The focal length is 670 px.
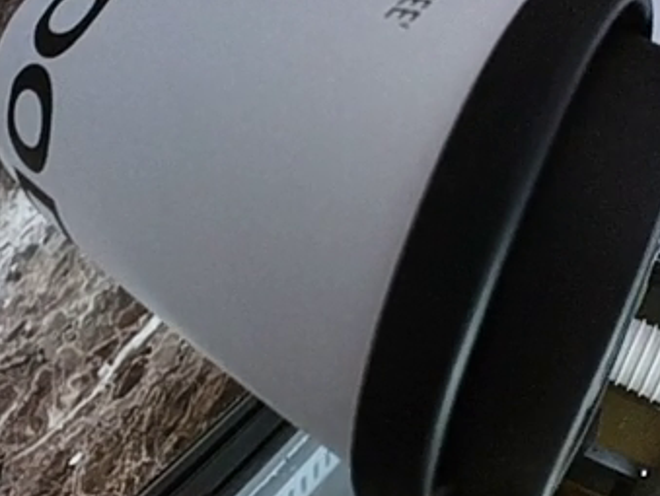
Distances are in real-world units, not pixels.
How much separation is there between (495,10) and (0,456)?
16.9 centimetres

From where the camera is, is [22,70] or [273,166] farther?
[22,70]

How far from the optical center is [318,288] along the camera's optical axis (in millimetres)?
74

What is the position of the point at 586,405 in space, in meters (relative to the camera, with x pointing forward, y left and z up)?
(0.066, -0.027, -0.017)

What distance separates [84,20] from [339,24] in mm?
53

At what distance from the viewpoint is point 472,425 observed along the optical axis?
71 mm

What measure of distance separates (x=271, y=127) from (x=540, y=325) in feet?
0.124

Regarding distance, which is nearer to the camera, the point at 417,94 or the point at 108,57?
the point at 417,94

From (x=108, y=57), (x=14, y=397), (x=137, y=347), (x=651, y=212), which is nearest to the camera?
(x=651, y=212)

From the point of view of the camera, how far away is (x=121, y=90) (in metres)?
0.094

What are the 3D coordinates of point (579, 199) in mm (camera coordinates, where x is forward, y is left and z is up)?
(64, -25, 4)

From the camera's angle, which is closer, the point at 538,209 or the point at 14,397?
the point at 538,209

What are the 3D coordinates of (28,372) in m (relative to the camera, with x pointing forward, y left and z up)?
(0.164, 0.080, -0.035)

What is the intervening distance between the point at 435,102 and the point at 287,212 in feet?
0.068

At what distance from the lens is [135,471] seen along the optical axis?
0.225 metres

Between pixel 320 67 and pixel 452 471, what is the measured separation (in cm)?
5.0

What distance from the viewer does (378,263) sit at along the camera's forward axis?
0.069 meters

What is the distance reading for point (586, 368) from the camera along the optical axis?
0.064m

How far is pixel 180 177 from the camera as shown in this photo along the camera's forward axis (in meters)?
0.086

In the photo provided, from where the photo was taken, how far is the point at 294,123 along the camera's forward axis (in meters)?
0.076

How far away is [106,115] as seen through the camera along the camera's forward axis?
0.096 meters

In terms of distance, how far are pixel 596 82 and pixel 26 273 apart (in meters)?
0.136

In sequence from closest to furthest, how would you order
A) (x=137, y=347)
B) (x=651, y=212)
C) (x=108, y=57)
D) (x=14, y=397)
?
1. (x=651, y=212)
2. (x=108, y=57)
3. (x=14, y=397)
4. (x=137, y=347)
